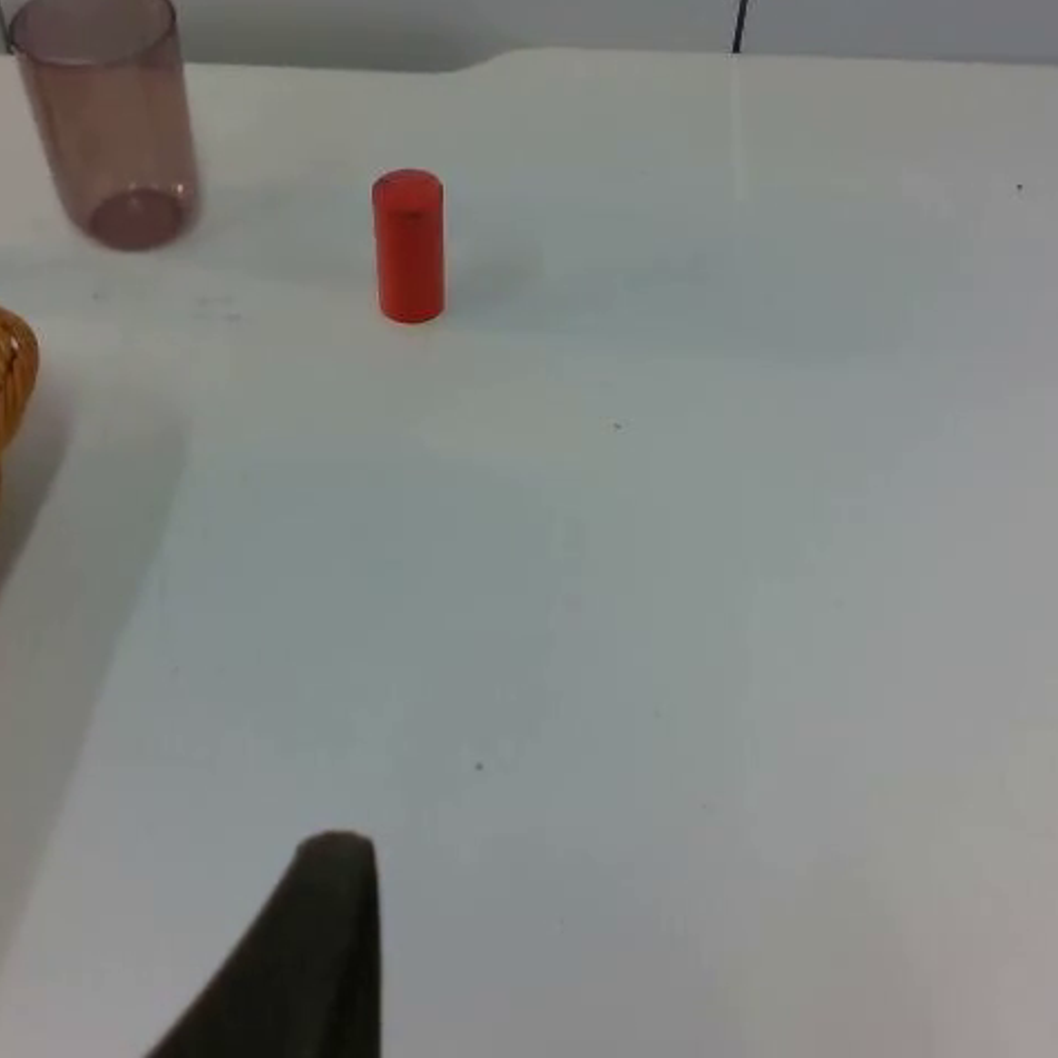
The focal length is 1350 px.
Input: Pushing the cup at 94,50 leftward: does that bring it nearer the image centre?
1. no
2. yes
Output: 1. no
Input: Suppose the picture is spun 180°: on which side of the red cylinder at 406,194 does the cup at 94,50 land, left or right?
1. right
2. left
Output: 1. right
